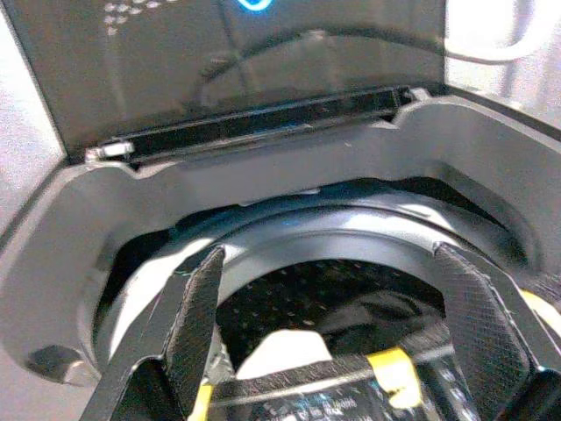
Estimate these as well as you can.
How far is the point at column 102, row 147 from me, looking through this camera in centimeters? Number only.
35.9
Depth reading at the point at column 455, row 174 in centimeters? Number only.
39.7
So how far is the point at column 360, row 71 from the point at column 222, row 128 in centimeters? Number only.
17.3
